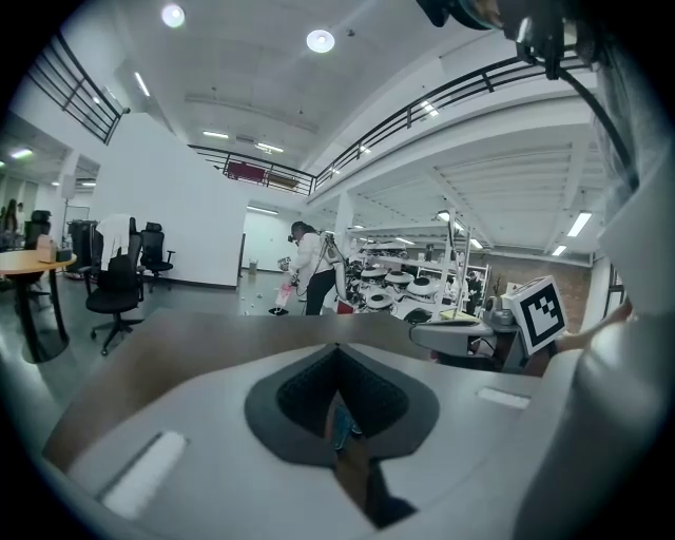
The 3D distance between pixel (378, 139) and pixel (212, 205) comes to 350 cm.
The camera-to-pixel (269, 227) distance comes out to 548 cm.
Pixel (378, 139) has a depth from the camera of 253 cm.
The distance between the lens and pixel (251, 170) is 419 cm.
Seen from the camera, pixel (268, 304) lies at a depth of 273 cm.
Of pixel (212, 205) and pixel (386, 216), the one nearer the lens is pixel (212, 205).
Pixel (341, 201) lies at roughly 307 cm from the camera.
